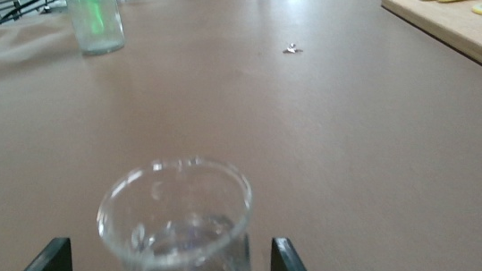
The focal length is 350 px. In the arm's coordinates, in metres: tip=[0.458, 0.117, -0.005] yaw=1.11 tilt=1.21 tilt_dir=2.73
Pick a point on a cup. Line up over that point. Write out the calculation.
Cup: at (173, 220)
Spot straight below the gripper: (176, 253)
Error right in the picture ~ -0.004 m
Error up in the picture ~ 0.025 m
Picture right, in the arm's axes = (cos(yaw), sin(yaw)) = (cos(1.11), sin(1.11)) = (0.445, 0.896)
Picture up, in the arm's axes = (-sin(yaw), cos(yaw)) = (-0.896, 0.445)
Move = error right * picture right + error up * picture up = -0.004 * (0.445, 0.896) + 0.025 * (-0.896, 0.445) = (-0.024, 0.008) m
Target = tip + move = (0.458, 0.117) + (-0.024, 0.008) = (0.434, 0.125) m
Distance to move = sqrt((-0.024)**2 + 0.008**2) = 0.025 m
Lined up to begin with (within 0.02 m)? 0.025 >= 0.02, so no
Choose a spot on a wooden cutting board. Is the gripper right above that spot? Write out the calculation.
Wooden cutting board: at (451, 21)
Spot straight below the gripper: (176, 253)
Error right in the picture ~ 0.308 m
Error up in the picture ~ 0.280 m
Picture right, in the arm's axes = (cos(yaw), sin(yaw)) = (cos(1.11), sin(1.11)) = (0.445, 0.896)
Picture up, in the arm's axes = (-sin(yaw), cos(yaw)) = (-0.896, 0.445)
Move = error right * picture right + error up * picture up = 0.308 * (0.445, 0.896) + 0.280 * (-0.896, 0.445) = (-0.114, 0.401) m
Target = tip + move = (0.458, 0.117) + (-0.114, 0.401) = (0.344, 0.518) m
Distance to move = sqrt((-0.114)**2 + 0.401**2) = 0.417 m
Lined up (within 0.02 m)? 0.417 >= 0.02, so no
